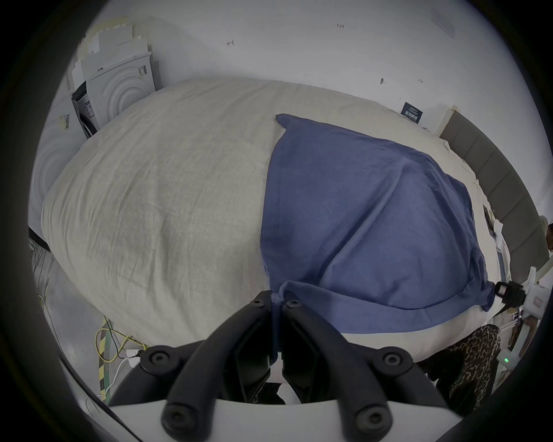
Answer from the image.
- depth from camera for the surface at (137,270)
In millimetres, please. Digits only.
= 146
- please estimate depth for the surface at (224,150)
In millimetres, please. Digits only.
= 268
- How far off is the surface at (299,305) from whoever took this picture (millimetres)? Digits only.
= 85
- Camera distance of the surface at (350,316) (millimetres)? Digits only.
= 144
